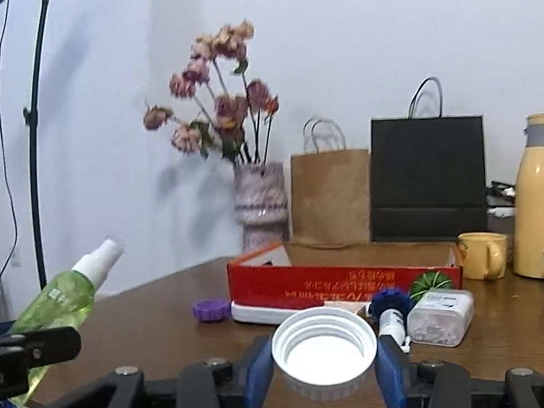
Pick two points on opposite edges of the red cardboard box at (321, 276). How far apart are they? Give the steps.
Real size: about 32.3 cm
Edges: (228, 276), (460, 276)
Size in the image = 460 - 228 = 232 px
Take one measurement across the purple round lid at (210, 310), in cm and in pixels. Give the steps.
Real size: about 5.3 cm
Edges: (192, 312), (230, 308)
Size in the image = sqrt((230 - 192)^2 + (312 - 308)^2) = 38 px
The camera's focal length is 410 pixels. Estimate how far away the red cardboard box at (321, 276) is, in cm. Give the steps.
Distance from the camera = focal length * real size / size in the image = 410 * 32.3 / 232 = 57.1 cm
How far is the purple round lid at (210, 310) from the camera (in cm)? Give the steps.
Distance from the camera = focal length * real size / size in the image = 410 * 5.3 / 38 = 57.2 cm
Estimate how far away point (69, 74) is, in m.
1.230
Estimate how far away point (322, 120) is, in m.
1.002
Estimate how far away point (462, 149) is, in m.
0.818
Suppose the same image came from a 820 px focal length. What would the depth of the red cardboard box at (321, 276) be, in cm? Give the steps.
Distance from the camera = focal length * real size / size in the image = 820 * 32.3 / 232 = 114.2 cm
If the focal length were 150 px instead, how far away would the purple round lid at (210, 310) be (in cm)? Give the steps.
Distance from the camera = focal length * real size / size in the image = 150 * 5.3 / 38 = 20.9 cm
